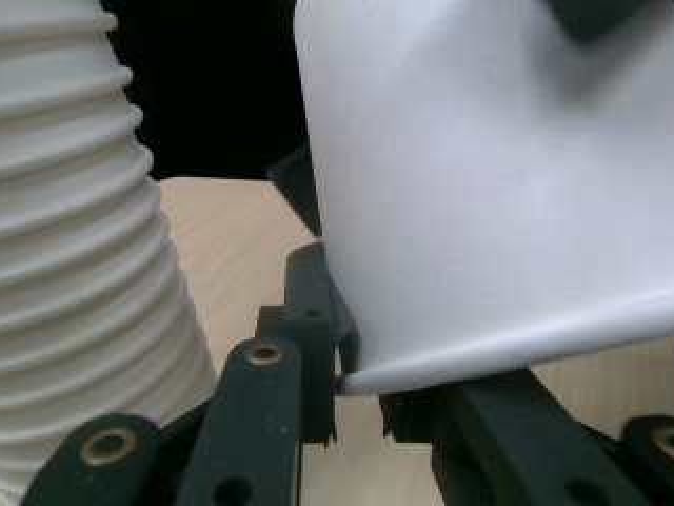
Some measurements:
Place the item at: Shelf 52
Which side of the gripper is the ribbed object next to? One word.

Left

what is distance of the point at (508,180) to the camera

7.2 cm

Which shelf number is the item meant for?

The item is meant for shelf 52.

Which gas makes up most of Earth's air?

Nitrogen

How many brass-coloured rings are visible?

There are three brass-coloured rings visible.

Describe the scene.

A black gripper reaches over a light wood-look surface, with a smooth white object with a rounded lower edge at its fingers. A white ribbed object stands on the left, and the background behind is very dark.

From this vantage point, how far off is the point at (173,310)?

15.0 cm

